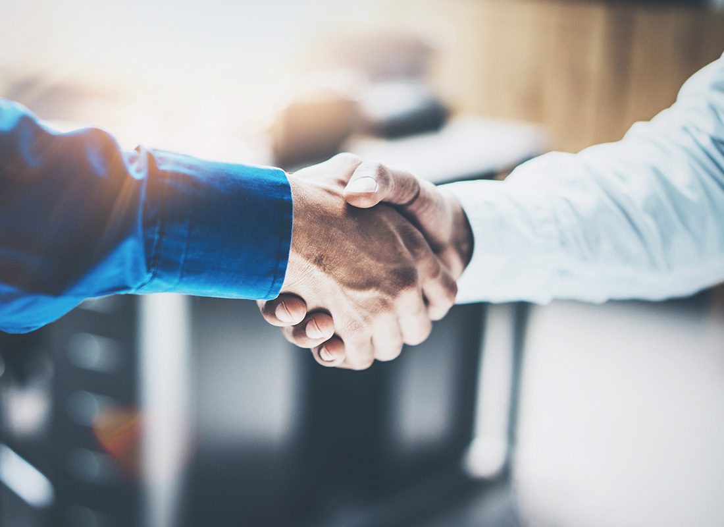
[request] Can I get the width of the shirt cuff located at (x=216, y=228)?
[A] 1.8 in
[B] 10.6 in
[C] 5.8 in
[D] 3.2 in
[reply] D
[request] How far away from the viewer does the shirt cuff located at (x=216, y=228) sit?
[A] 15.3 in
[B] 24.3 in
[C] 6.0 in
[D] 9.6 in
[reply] B
